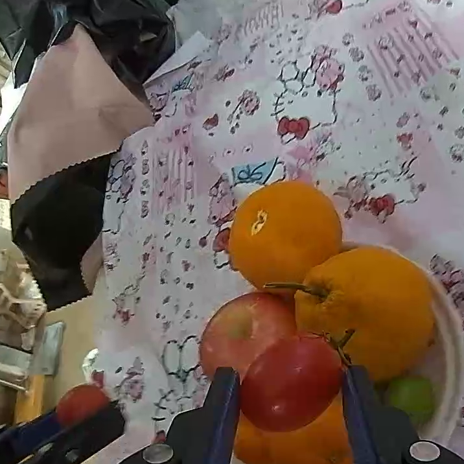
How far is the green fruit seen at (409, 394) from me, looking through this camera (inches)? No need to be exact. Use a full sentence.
The estimated depth of the green fruit seen at (409, 394) from the camera is 9 in.
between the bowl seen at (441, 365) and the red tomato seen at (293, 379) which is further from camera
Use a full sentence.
Comparing the red tomato seen at (293, 379) and the bowl seen at (441, 365), the more distant object is the bowl.
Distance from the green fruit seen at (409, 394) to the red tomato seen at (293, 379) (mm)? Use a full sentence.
The green fruit seen at (409, 394) lies at a distance from the red tomato seen at (293, 379) of about 129 mm.
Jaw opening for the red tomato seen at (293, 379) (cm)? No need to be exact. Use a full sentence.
Width-wise, the red tomato seen at (293, 379) comes in at 3 cm.
